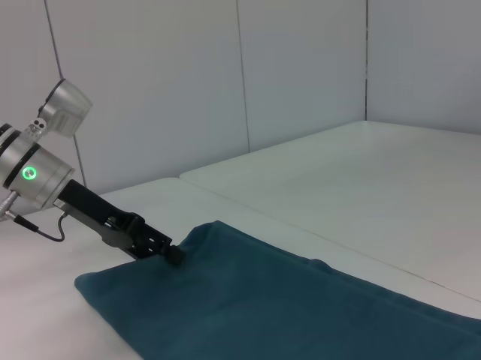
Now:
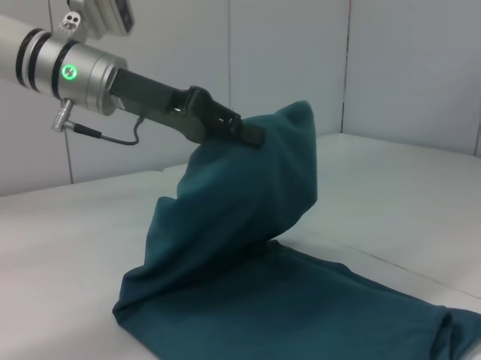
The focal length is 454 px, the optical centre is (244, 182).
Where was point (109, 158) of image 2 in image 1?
[123, 168]
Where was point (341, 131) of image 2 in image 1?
[365, 117]
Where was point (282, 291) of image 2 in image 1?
[307, 321]
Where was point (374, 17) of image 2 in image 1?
out of view
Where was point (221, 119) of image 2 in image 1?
moved
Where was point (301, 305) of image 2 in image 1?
[328, 339]
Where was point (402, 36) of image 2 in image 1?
[426, 13]
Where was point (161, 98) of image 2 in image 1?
moved
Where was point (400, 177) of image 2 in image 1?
[431, 169]
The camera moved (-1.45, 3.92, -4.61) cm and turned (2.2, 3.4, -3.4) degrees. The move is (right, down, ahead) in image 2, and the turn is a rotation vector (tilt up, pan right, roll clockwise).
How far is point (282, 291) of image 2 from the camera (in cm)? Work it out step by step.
Match in image 1: (307, 321)
Lens distortion: small
With the camera's turn undone = (307, 321) rotated by (-2.2, -3.4, 3.4) degrees = (271, 342)
Parallax in y = 342 - 291 = 51 px
Pixels from centre = 342 - 182 = 160 px
Depth = (focal length · move down - pixels from centre · move ahead) / parallax = (454 · 3.92 - 160 · (-4.61)) / 51 = (1779.68 - (-737.6)) / 51 = 2517.28 / 51 = 49.4 cm
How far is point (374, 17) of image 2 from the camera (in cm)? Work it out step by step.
Match in image 1: out of view, so can't triangulate
Estimated depth ≈ 119.5 cm
